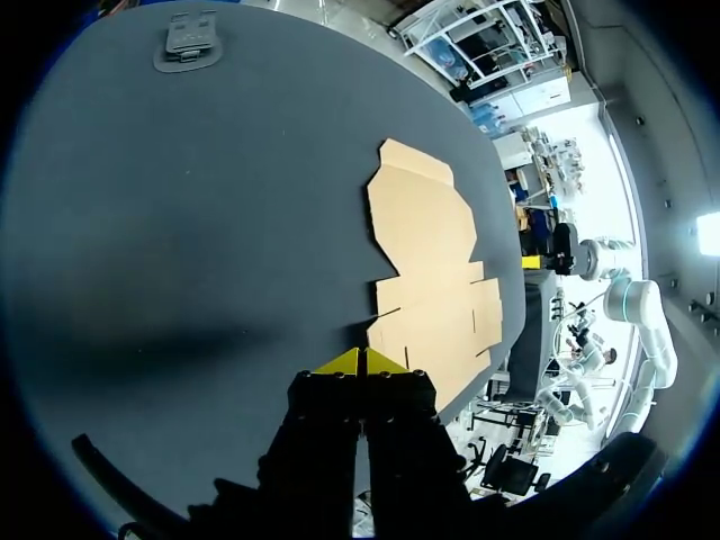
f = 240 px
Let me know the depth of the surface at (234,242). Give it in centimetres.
Around 16.1 cm.
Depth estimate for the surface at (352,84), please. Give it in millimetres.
Around 264 mm.
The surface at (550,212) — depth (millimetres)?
Around 3079 mm.
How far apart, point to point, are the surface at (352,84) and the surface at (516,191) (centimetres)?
Around 403.3 cm.
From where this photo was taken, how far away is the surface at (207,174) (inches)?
Around 5.9 in.
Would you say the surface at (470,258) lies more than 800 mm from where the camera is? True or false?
False.
